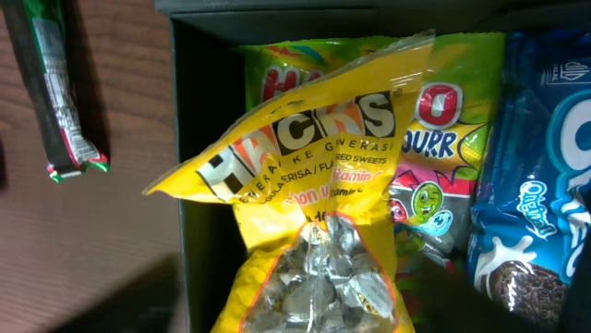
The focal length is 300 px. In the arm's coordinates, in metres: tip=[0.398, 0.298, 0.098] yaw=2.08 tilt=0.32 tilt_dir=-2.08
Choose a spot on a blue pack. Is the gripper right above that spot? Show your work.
Blue pack: at (530, 213)
Going straight down, the gripper lands at: (321, 192)
Gap right in the picture ≈ 0.099 m
Gap up in the picture ≈ 0.007 m (as if seen from straight overhead; perspective puts the point's pixel below the landing spot)
Picture right, in the arm's axes = (cos(yaw), sin(yaw)) = (cos(2.08), sin(2.08)) = (-0.487, 0.873)
Picture up, in the arm's axes = (-sin(yaw), cos(yaw)) = (-0.873, -0.487)
Move = gap right × picture right + gap up × picture up = 0.099 × (-0.487, 0.873) + 0.007 × (-0.873, -0.487) = (-0.054, 0.083) m
Goal = tip + move = (0.398, 0.298) + (-0.054, 0.083) = (0.344, 0.381) m
Length of the move = √((-0.054)² + 0.083²) = 0.099 m
Lined up (within 0.02 m)? 0.099 ≥ 0.02, so no
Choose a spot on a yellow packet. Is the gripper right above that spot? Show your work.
Yellow packet: at (300, 163)
Going straight down, the gripper lands at: (321, 192)
Gap right in the picture ≈ -0.003 m
Gap up in the picture ≈ 0.030 m
Picture right, in the arm's axes = (cos(yaw), sin(yaw)) = (cos(2.08), sin(2.08)) = (-0.487, 0.873)
Picture up, in the arm's axes = (-sin(yaw), cos(yaw)) = (-0.873, -0.487)
Move = gap right × picture right + gap up × picture up = -0.003 × (-0.487, 0.873) + 0.030 × (-0.873, -0.487) = (-0.025, -0.017) m
Goal = tip + move = (0.398, 0.298) + (-0.025, -0.017) = (0.373, 0.281) m
Length of the move = √((-0.025)² + (-0.017)²) = 0.030 m
Lined up (within 0.02 m)? 0.030 ≥ 0.02, so no
